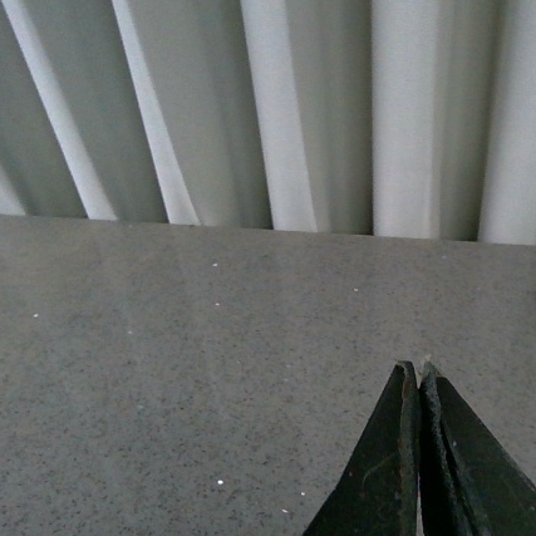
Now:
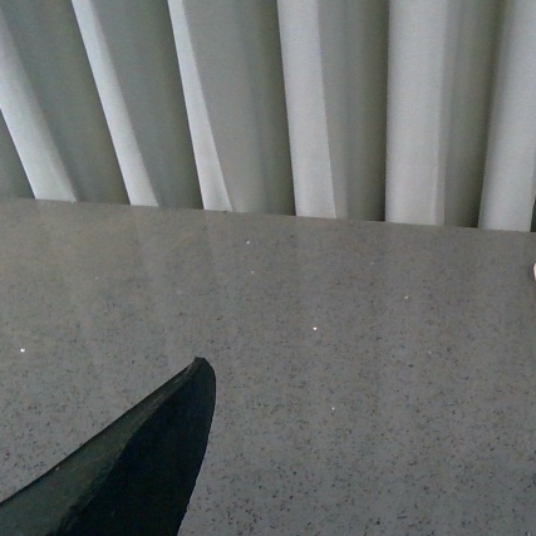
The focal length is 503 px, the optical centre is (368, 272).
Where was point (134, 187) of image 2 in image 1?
[89, 198]
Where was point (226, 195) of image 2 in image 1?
[192, 207]
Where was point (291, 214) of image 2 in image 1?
[267, 226]
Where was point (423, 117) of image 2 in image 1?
[413, 119]
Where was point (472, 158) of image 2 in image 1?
[471, 164]
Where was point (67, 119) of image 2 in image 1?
[8, 124]
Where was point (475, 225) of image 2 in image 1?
[474, 237]
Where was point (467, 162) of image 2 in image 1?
[465, 168]
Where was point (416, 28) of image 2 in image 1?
[402, 14]
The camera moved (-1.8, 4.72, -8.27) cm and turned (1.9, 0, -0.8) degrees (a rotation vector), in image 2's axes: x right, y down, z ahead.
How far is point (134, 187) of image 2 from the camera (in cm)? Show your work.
Match in image 1: (89, 198)
Lens distortion: small
With the camera's turn undone = (89, 198) rotated by (-1.9, 0, 0.8) degrees = (91, 211)
Shift in x = 91 - 134 = -43 px
Pixels from centre = 91 - 368 = -277 px
Depth = (focal length · move right - pixels from centre · move ahead) / shift = (503 · (-1.8) - (-277) · (-8.27)) / (-43) = (-905.4 - 2290.79) / (-43) = -3196.19 / (-43) = 74.3 cm
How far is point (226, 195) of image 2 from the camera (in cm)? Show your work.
Match in image 1: (192, 207)
Lens distortion: small
With the camera's turn undone = (192, 207) rotated by (-1.9, 0, 0.8) degrees = (193, 221)
Shift in x = 193 - 226 = -33 px
Pixels from centre = 193 - 368 = -175 px
Depth = (focal length · move right - pixels from centre · move ahead) / shift = (503 · (-1.8) - (-175) · (-8.27)) / (-33) = (-905.4 - 1447.25) / (-33) = -2352.65 / (-33) = 71.3 cm
